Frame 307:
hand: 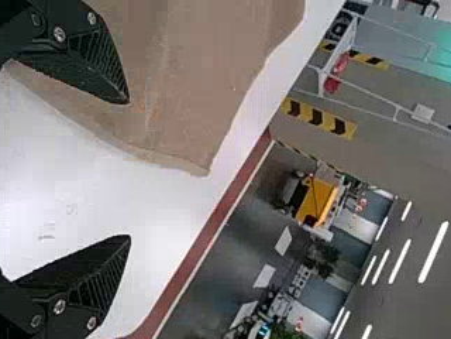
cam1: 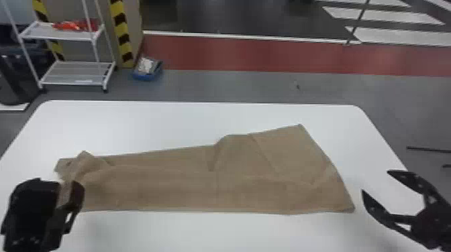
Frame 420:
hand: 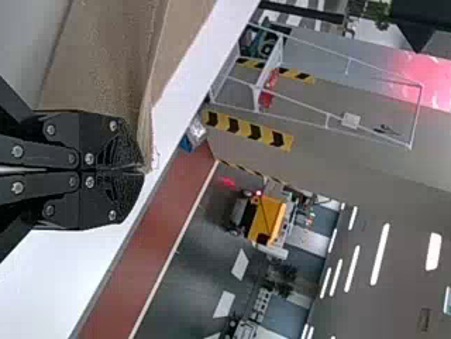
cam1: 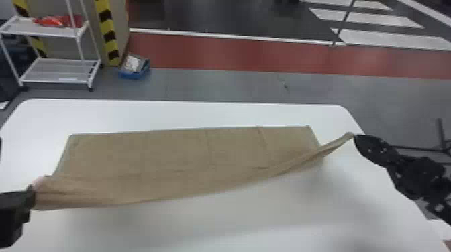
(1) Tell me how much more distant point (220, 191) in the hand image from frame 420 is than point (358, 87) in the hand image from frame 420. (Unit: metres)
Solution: Compared with point (358, 87) in the hand image from frame 420, point (220, 191) in the hand image from frame 420 is farther from the lens by 1.54 m.
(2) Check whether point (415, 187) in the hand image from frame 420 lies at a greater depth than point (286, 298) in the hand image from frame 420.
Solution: Nope.
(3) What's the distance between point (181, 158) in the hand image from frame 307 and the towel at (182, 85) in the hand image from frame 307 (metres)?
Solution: The real-world distance between point (181, 158) in the hand image from frame 307 and the towel at (182, 85) in the hand image from frame 307 is approximately 0.11 m.
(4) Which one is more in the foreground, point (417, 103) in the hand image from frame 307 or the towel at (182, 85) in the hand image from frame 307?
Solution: Out of point (417, 103) in the hand image from frame 307 and the towel at (182, 85) in the hand image from frame 307, closest to the camera is the towel at (182, 85) in the hand image from frame 307.
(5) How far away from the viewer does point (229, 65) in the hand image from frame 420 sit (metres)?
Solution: The distance between the lens and point (229, 65) in the hand image from frame 420 is 2.57 m.
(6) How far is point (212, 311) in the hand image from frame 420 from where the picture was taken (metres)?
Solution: Along the camera's viewing axis, point (212, 311) in the hand image from frame 420 is 5.91 m out.
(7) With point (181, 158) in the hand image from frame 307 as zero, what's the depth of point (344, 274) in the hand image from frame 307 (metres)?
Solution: The difference in camera distance, point (344, 274) in the hand image from frame 307 minus point (181, 158) in the hand image from frame 307, is 13.59 m.
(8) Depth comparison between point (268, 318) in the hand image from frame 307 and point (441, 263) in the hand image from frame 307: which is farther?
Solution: Of point (268, 318) in the hand image from frame 307 and point (441, 263) in the hand image from frame 307, the more remote from the camera is point (268, 318) in the hand image from frame 307.
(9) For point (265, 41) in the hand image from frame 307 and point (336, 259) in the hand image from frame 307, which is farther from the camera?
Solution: Of point (265, 41) in the hand image from frame 307 and point (336, 259) in the hand image from frame 307, the one farther from the camera is point (336, 259) in the hand image from frame 307.
